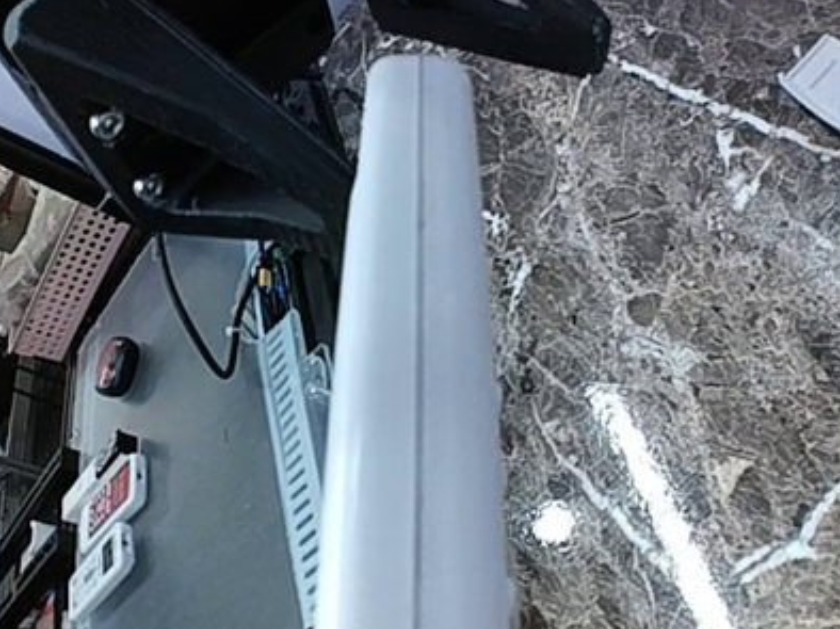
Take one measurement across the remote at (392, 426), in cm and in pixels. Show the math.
Real size ≈ 1.6 cm
Edges: (329, 425), (497, 429)
Size in pixels = √((497 - 329)² + (429 - 425)²) = 168 px
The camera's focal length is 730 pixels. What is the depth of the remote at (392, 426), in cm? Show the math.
Depth = focal length × real size / size in pixels = 730 × 1.6 / 168 = 7.0 cm
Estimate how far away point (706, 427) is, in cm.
26.1
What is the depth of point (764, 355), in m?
0.25
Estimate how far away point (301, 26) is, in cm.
17.4
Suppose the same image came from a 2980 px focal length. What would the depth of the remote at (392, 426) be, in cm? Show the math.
Depth = focal length × real size / size in pixels = 2980 × 1.6 / 168 = 28.4 cm
